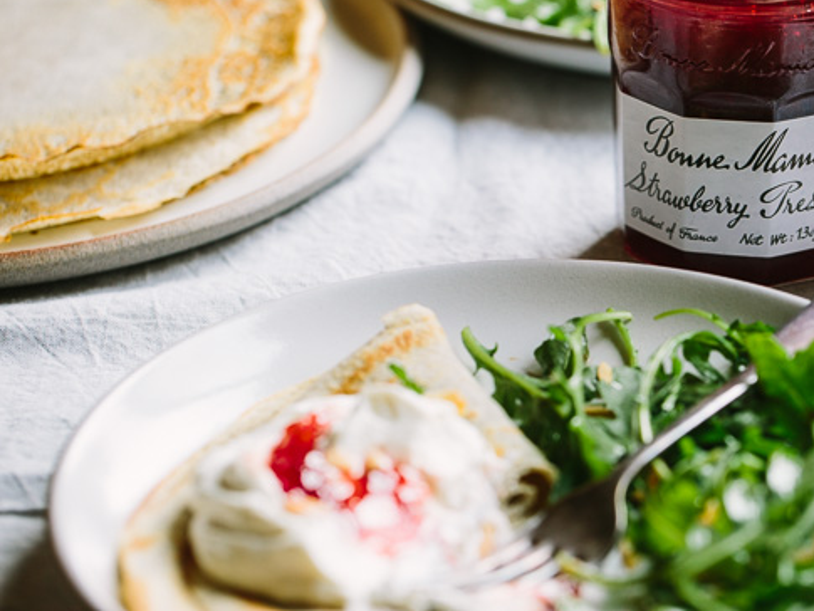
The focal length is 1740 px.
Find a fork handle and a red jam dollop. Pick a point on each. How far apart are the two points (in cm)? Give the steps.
Fork handle: at (813, 323), depth ≈ 44.0 cm
Red jam dollop: at (343, 479), depth ≈ 38.9 cm
Gap across the image ≈ 11.8 cm
Depth gap = 44.0 - 38.9 = 5.1 cm
Straight-line distance = √(gap across the image² + depth gap²) = √(11.8² + 5.1²) = 12.9 cm
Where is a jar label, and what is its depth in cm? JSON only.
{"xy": [749, 178], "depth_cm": 47.2}
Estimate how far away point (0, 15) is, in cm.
65.2
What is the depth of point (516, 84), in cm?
65.2
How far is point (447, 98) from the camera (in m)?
0.646
